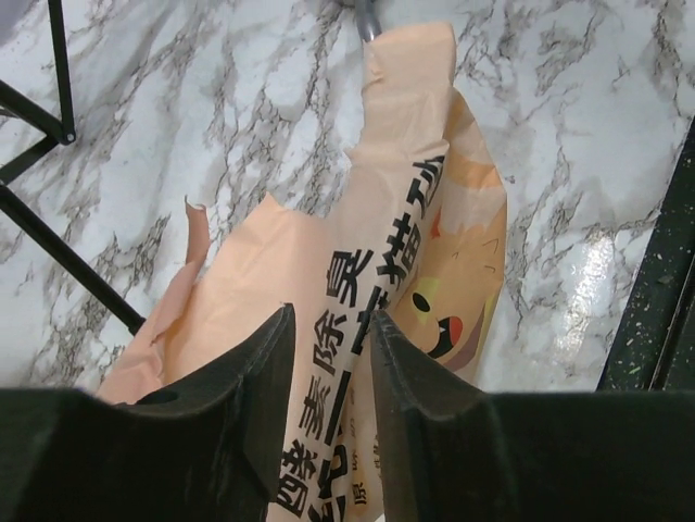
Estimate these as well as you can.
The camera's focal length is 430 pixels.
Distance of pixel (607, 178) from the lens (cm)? 33 cm
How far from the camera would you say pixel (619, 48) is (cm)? 35 cm
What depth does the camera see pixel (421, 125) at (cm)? 18 cm
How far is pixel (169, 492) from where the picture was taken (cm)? 6 cm
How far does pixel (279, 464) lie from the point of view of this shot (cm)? 12 cm
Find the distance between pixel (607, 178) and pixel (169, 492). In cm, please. 36 cm
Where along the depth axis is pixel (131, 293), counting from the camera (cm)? 38 cm
